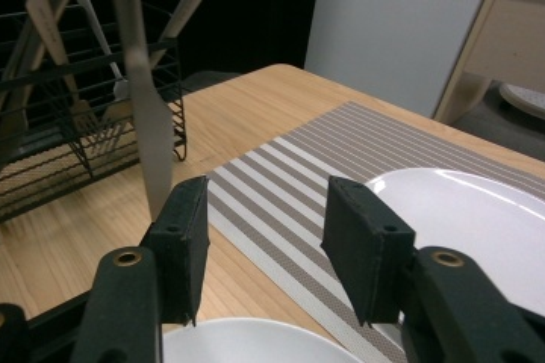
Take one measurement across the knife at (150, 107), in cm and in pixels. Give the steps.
Real size: about 1.6 cm
Endpoints: (133, 110), (165, 105)
Size in pixels = sqrt((165 - 133)^2 + (110 - 105)^2) = 32 px
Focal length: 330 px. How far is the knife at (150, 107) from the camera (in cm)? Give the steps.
Depth = focal length * real size / size in pixels = 330 * 1.6 / 32 = 16.5 cm
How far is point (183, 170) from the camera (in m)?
0.353
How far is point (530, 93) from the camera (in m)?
1.553
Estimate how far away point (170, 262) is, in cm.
7.1
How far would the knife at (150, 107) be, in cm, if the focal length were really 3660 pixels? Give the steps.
Depth = focal length * real size / size in pixels = 3660 * 1.6 / 32 = 183.0 cm
